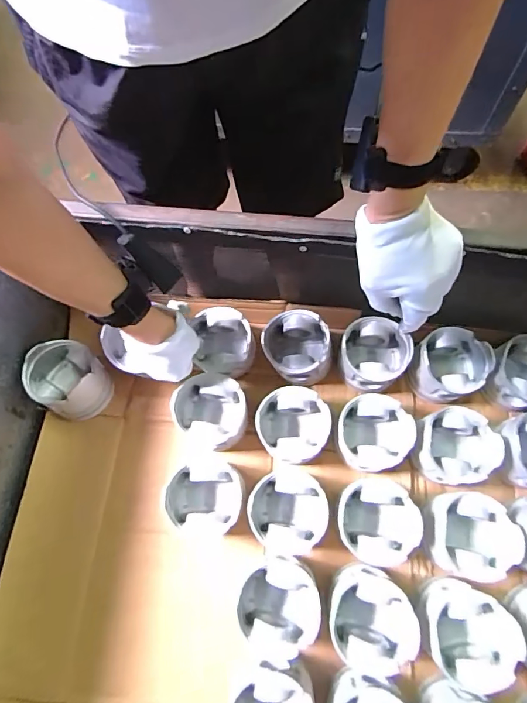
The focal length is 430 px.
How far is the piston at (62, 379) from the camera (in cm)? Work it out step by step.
Opposite edges: (20, 379), (112, 379)
Actual size ≈ 13.0 cm
Apparent size = 112 − 20 = 92 px
Depth = focal length × actual size / apparent size = 430 × 13.0 / 92 = 60.8 cm
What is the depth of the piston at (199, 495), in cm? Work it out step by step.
Opposite edges: (204, 453), (204, 536)
Actual size ≈ 10.7 cm
Apparent size = 536 − 453 = 83 px
Depth = focal length × actual size / apparent size = 430 × 10.7 / 83 = 55.4 cm
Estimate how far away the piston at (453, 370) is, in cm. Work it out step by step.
Opposite edges: (412, 364), (495, 364)
Actual size ≈ 11.9 cm
Apparent size = 495 − 412 = 83 px
Depth = focal length × actual size / apparent size = 430 × 11.9 / 83 = 61.7 cm
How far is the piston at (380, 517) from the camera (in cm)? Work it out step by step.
Opposite edges: (381, 476), (381, 568)
Actual size ≈ 11.5 cm
Apparent size = 568 − 476 = 92 px
Depth = focal length × actual size / apparent size = 430 × 11.5 / 92 = 53.8 cm
